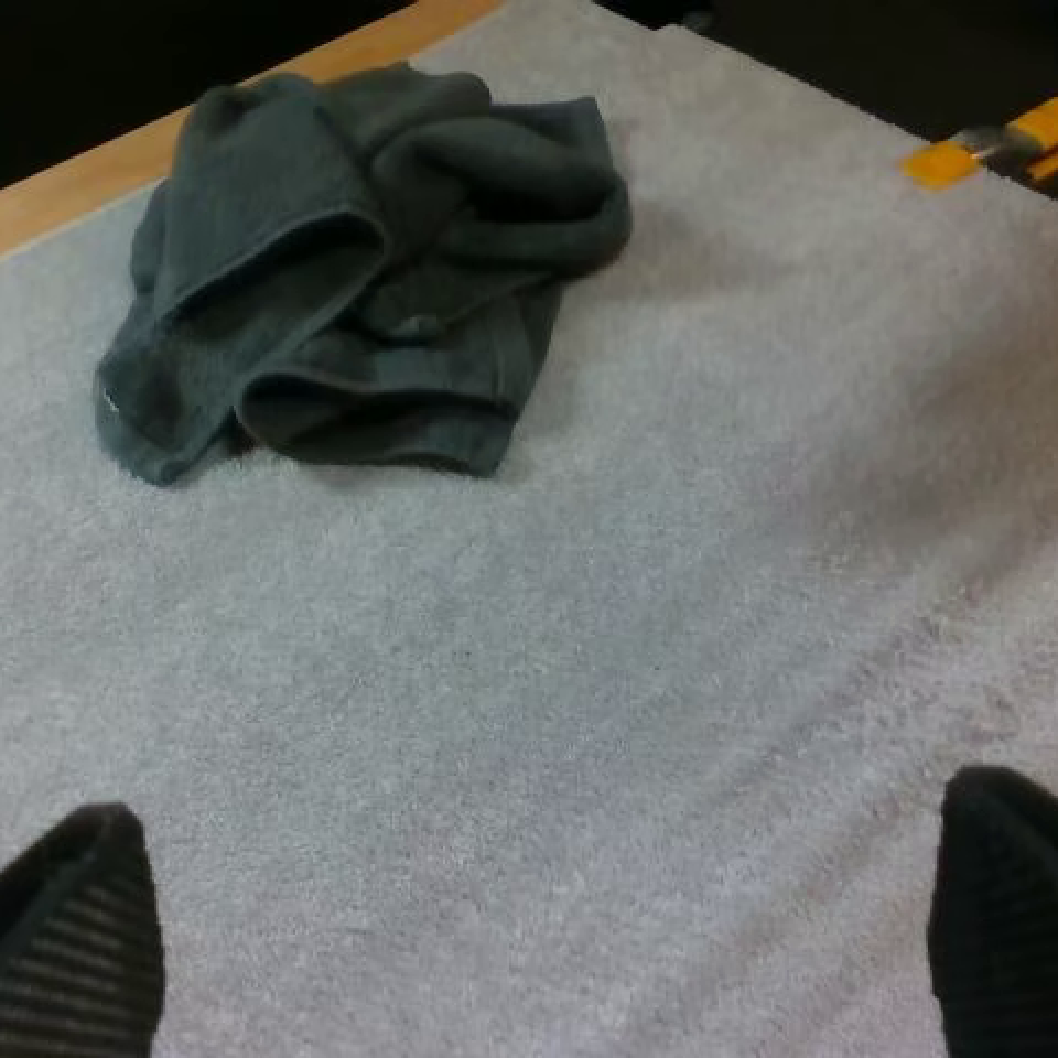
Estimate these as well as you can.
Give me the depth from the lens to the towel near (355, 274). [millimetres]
Approx. 557 millimetres
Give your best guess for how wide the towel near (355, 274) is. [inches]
Approx. 8.5 inches
